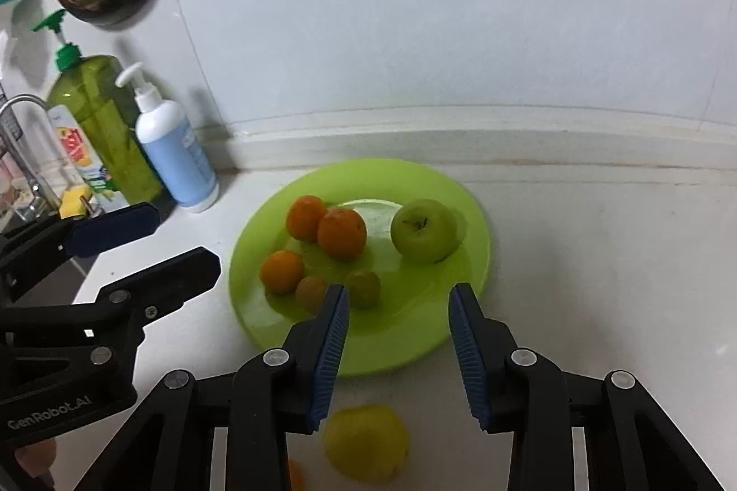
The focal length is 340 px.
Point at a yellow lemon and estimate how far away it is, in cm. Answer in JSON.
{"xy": [366, 443], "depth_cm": 14.5}
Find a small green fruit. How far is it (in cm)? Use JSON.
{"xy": [365, 288], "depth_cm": 24.0}
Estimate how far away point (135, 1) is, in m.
0.246
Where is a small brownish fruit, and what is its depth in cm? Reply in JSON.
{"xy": [312, 291], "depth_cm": 24.0}
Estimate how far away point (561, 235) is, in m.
0.281
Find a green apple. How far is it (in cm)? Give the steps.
Location: (425, 229)
Endpoints: (391, 238), (458, 225)
Span in the image = sqrt((458 - 391)^2 + (238 - 225)^2) = 68 px
Physical span ≈ 5.0 cm
Distance from the camera = focal length * physical span / span in the image = 340 * 5.0 / 68 = 25.0 cm
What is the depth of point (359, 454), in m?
0.142
